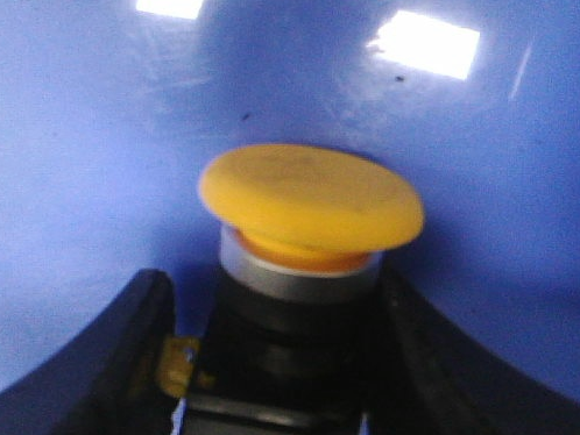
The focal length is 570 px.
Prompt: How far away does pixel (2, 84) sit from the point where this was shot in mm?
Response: 116 millimetres

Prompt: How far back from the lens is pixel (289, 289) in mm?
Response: 100 millimetres

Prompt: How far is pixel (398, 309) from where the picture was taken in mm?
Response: 103 millimetres

